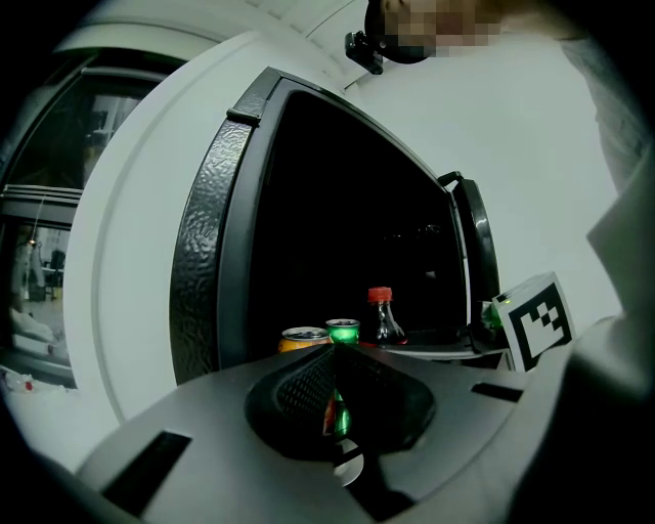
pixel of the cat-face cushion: not in frame
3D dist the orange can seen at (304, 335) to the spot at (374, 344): 77 millimetres
